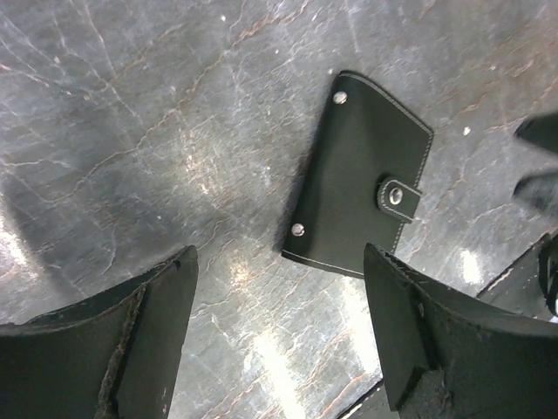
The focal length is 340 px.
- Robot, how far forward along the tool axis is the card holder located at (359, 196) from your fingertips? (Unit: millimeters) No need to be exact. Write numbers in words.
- fifty millimetres
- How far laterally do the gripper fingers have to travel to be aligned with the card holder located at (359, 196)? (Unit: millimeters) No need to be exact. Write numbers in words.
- right by forty-five millimetres
